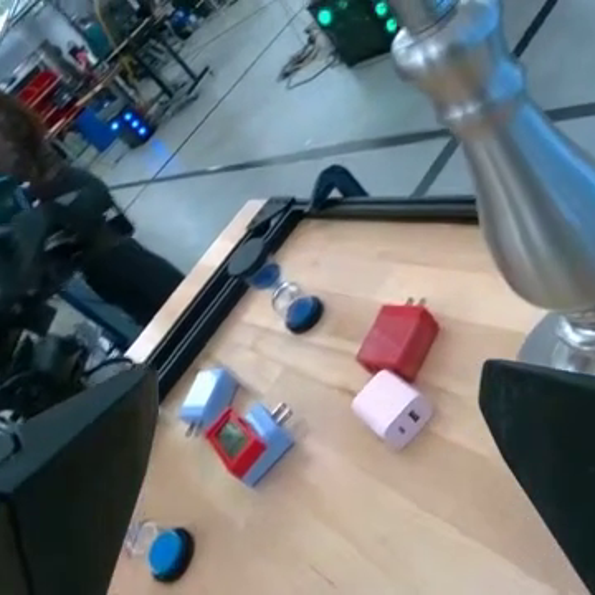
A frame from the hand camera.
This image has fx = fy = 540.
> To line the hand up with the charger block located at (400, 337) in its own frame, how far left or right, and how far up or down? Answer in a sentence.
The in-plane displacement from the gripper axis to the charger block located at (400, 337) amounts to 0.086 m to the right and 0.121 m down.
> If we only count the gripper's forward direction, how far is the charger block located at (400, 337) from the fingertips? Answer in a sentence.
The charger block located at (400, 337) lies ahead of the gripper tips, along the gripper axis, by 0.283 m.
